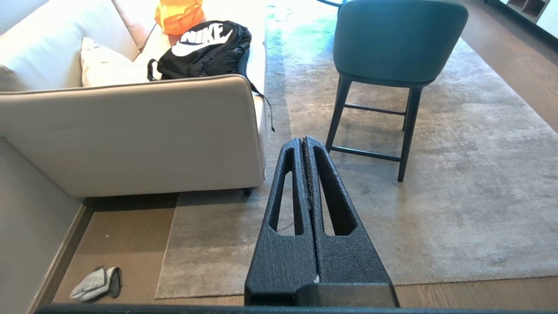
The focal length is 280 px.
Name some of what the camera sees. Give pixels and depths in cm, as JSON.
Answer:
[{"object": "sofa", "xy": [130, 134], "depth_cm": 92.6}, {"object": "rug", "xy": [435, 226], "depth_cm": 116.4}, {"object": "cloth", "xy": [96, 283], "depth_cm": 103.2}]

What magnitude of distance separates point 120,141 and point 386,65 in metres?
0.928

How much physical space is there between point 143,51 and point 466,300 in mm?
1805

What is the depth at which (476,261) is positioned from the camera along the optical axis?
1.072 m

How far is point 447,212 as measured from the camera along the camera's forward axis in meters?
1.207

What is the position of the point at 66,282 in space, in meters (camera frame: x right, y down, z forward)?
(-0.839, 0.487, 1.106)

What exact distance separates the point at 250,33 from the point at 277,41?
991mm

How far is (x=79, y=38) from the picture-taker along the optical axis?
106.5 cm

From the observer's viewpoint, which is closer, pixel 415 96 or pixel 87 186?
pixel 415 96

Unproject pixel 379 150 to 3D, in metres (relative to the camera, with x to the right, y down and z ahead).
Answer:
(0.513, -0.045, 1.452)

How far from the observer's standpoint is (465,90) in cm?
173.3

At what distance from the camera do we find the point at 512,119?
1.554m

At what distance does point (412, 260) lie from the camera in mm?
1083

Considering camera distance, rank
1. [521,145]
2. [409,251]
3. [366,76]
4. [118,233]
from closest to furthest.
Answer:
[366,76], [409,251], [118,233], [521,145]

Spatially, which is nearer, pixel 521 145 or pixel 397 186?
pixel 397 186

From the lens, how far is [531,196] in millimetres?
1243

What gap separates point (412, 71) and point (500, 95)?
117.9cm

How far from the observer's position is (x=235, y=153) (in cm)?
101.7
